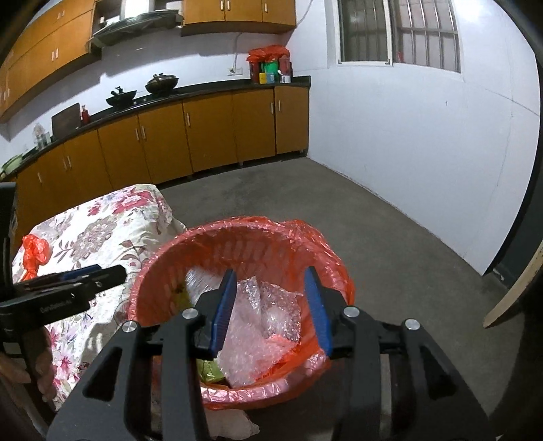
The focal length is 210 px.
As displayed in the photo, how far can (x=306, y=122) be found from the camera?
191.1 centimetres

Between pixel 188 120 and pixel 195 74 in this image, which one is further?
pixel 195 74

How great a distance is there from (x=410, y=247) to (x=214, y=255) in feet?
3.505

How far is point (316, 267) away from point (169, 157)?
1.671m

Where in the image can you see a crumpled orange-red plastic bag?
(34, 251)

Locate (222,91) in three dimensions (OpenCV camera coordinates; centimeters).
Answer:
(-39.9, -105.7, 145.3)

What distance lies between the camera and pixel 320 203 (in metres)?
1.376

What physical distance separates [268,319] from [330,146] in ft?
5.720

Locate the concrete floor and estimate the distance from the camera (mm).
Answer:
(390, 221), 1176 mm

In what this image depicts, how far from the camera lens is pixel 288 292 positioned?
34.8cm

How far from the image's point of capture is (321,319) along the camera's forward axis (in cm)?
8.3

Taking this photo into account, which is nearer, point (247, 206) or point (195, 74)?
point (247, 206)

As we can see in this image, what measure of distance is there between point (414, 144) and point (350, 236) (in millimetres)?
719

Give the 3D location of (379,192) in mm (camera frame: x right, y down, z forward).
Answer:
(809, -209, 1409)

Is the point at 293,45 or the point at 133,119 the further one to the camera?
the point at 293,45

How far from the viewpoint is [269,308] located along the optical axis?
1.090 feet

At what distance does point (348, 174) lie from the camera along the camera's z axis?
1.665m

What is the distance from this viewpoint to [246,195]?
1.510 m

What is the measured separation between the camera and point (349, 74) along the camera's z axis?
1.245m
